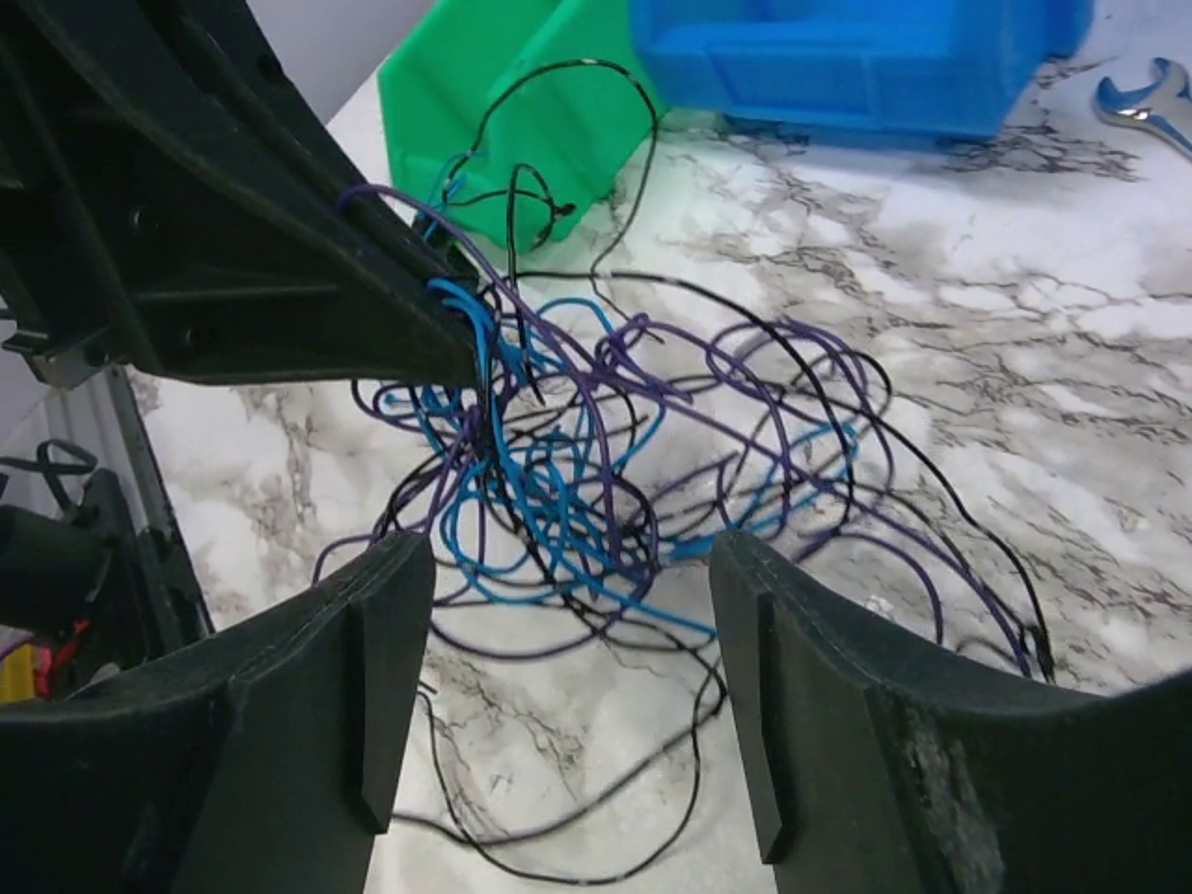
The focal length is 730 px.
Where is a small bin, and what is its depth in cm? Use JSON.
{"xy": [900, 66], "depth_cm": 23.5}
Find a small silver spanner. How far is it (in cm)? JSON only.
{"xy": [1157, 110], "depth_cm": 23.6}
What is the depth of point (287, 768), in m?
0.077
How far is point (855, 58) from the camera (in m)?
0.246
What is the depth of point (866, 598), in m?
0.217
